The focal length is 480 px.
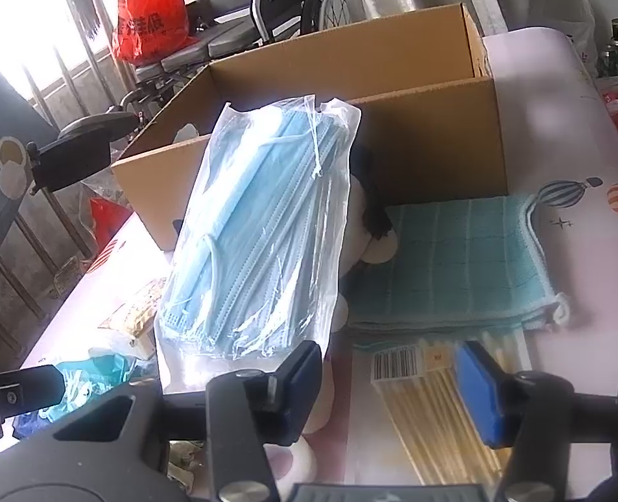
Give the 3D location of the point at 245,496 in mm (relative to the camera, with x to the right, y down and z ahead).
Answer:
(-10, 33, 59)

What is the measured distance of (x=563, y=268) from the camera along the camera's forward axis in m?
0.374

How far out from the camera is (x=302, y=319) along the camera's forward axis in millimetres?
311

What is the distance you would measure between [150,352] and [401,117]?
29.1 centimetres

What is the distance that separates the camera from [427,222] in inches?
17.94

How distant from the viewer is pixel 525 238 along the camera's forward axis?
40.1 centimetres

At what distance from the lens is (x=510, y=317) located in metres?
0.352

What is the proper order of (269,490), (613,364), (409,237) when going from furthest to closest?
(409,237)
(613,364)
(269,490)

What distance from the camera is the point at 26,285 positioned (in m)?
1.610

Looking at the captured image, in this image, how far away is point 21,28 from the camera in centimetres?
150.5

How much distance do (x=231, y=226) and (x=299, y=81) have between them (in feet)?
1.381

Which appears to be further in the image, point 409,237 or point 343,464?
point 409,237

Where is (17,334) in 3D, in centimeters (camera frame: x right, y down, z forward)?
(-111.1, 30.3, 156.8)

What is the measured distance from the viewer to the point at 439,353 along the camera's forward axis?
0.353 meters

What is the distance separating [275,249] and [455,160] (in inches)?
7.90

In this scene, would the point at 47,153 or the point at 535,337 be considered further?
the point at 47,153

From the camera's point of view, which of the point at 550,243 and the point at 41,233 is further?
the point at 41,233

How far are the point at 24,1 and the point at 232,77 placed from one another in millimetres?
1467

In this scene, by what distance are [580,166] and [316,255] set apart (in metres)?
0.328

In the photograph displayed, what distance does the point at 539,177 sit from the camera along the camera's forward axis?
472 millimetres

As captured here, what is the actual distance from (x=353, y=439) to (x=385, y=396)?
0.041 metres

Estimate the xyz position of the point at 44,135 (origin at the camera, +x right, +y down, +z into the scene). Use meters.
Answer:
(-0.999, -0.417, 1.579)

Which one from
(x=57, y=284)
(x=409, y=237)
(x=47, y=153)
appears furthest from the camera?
(x=57, y=284)
